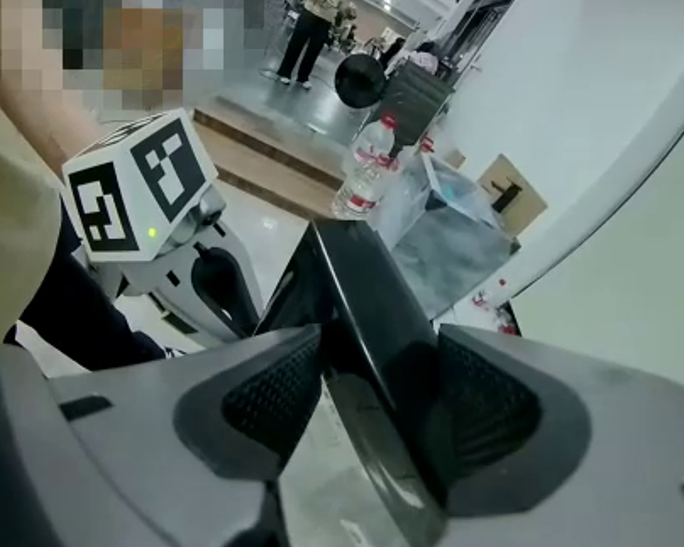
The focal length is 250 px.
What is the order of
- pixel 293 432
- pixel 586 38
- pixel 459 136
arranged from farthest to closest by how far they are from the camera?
pixel 459 136, pixel 586 38, pixel 293 432

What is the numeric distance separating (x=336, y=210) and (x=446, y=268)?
85.4 centimetres

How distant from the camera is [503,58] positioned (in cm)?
144.0

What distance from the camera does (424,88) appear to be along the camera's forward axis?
5.477ft

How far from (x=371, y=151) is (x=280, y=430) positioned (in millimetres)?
1561

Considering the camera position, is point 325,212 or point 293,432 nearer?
point 293,432

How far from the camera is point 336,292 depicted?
0.360 ft

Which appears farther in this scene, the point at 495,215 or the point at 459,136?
the point at 459,136

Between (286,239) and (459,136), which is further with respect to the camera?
(459,136)

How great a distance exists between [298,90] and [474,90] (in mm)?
1857

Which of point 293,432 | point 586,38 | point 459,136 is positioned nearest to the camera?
point 293,432

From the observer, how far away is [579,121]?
2.476 feet

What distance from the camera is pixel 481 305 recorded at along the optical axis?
1248 millimetres

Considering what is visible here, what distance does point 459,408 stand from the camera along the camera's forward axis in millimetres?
87

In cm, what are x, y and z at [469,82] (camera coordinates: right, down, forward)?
(130.7, -193.9, 194.7)

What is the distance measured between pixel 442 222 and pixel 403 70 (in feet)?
5.020

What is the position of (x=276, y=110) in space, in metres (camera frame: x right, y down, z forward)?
(-0.603, -1.345, 1.889)

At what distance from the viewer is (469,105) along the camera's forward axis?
72.44 inches

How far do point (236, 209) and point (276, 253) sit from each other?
0.375 m

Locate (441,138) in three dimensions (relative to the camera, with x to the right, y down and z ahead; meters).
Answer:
(0.846, -1.145, 1.877)

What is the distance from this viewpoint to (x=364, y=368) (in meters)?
0.099

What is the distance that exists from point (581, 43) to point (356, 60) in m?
1.801

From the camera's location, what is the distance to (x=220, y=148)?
1531mm
